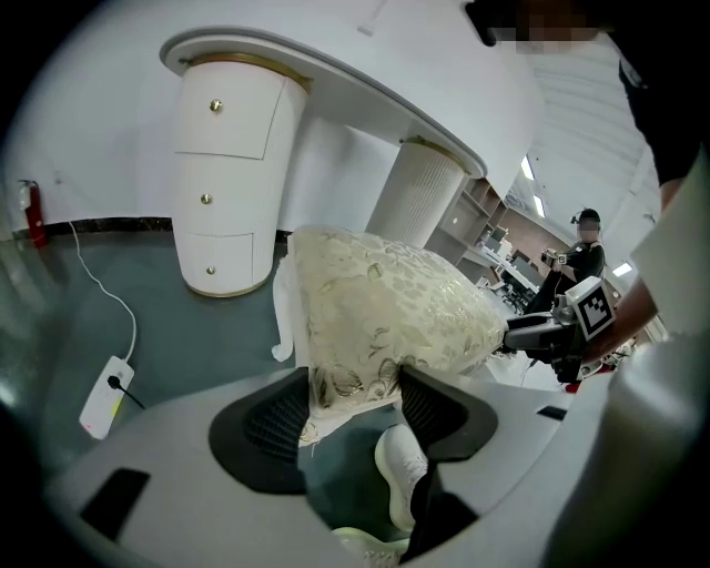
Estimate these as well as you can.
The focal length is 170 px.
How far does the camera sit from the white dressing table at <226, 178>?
Depth: 31.4 cm.
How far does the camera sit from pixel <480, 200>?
Depth: 116.7 cm.
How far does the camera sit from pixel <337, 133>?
Depth: 64.9 cm.
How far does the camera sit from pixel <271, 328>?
Depth: 49.6 cm.
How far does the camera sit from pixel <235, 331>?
Depth: 43.7 cm.
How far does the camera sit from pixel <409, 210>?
Depth: 58.3 cm.
